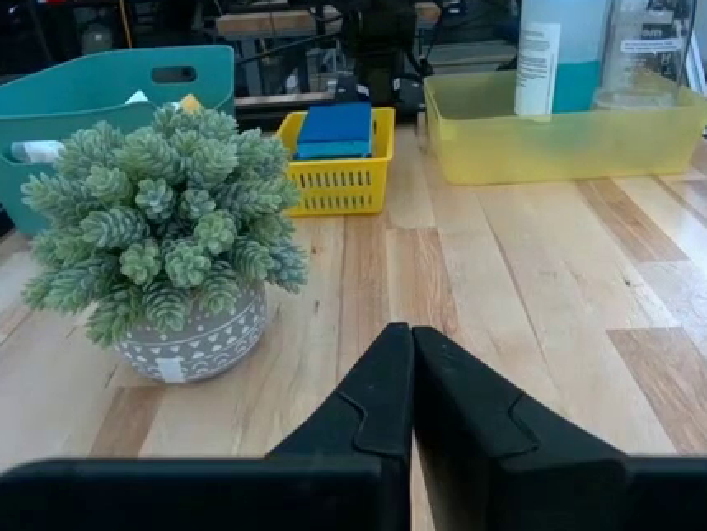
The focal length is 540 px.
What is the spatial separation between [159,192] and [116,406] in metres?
0.131

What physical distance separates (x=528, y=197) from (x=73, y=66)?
1.674ft

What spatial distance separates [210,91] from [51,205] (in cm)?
42.7

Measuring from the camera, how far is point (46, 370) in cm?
33.4

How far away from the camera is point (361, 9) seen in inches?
24.34

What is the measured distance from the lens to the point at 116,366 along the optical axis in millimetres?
332

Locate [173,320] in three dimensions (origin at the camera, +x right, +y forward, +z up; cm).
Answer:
(-8.3, 24.8, -2.5)

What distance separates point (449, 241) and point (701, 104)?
0.892 ft

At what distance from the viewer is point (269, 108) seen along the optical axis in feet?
2.465

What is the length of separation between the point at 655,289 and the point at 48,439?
379 millimetres

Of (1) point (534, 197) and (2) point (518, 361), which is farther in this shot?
(1) point (534, 197)

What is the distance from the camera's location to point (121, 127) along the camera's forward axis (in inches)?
16.16

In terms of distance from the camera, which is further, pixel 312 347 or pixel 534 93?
pixel 534 93

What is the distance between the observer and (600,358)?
0.301m

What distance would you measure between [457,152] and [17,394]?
38.9cm

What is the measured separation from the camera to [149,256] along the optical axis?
0.245 m

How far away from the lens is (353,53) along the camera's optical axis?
66.6 centimetres

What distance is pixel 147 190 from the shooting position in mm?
253

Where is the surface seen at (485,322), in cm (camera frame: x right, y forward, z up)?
(8.4, 33.9, -3.6)

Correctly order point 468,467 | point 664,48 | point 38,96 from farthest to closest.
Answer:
point 38,96, point 664,48, point 468,467

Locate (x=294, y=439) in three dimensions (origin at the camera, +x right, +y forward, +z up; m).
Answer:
(-0.007, 0.063, -0.020)

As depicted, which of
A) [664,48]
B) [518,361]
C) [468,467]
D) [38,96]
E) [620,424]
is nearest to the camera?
[468,467]

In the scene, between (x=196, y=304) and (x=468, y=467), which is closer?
(x=468, y=467)
